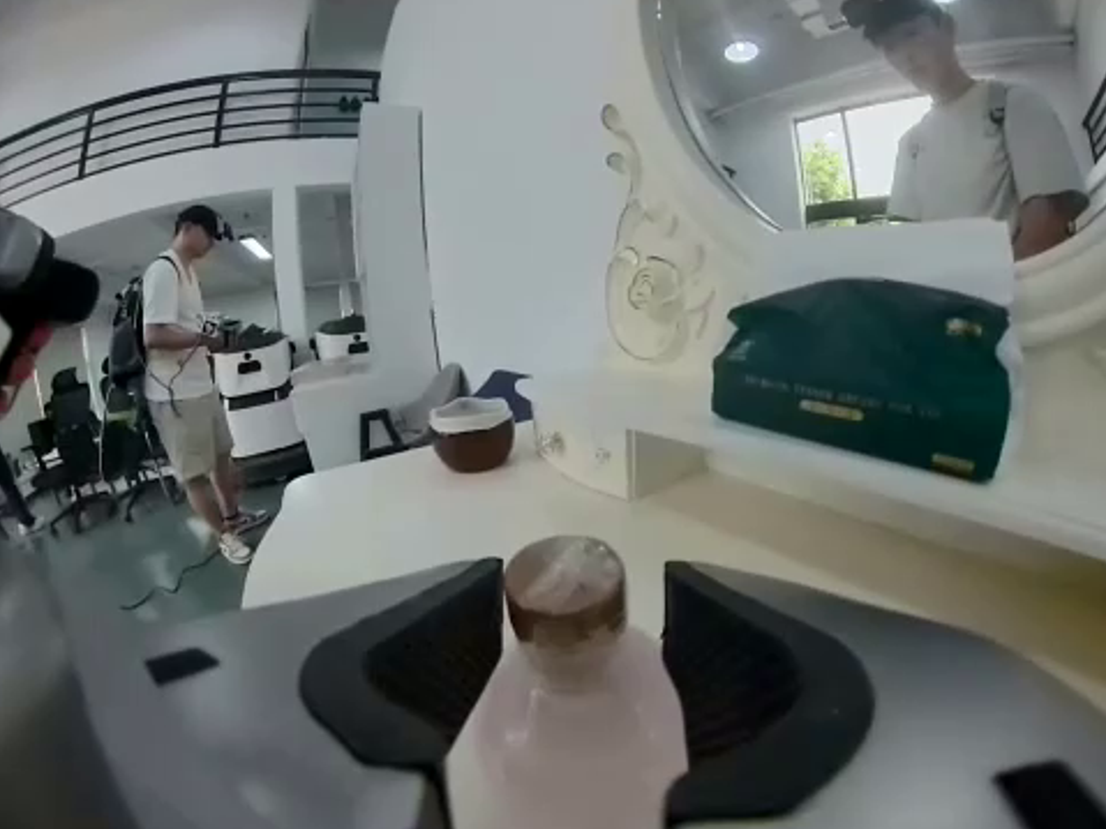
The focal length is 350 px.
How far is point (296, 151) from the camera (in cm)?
218.8
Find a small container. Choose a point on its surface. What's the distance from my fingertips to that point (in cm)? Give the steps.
Where the fingertips would meet: at (568, 545), depth ≈ 10.7 cm
Small container: at (474, 432), depth ≈ 34.9 cm
Ahead = object depth - fingertip depth = 34.9 - 10.7 = 24.2 cm
Right of the fingertips ≈ -11.3 cm
Down from the fingertips ≈ 0.1 cm
Distance = sqrt(ahead^2 + right^2 + down^2) = sqrt(24.2^2 + (-11.3)^2 + 0.1^2) = 26.7 cm
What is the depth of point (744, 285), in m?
0.272
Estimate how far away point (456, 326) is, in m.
1.108
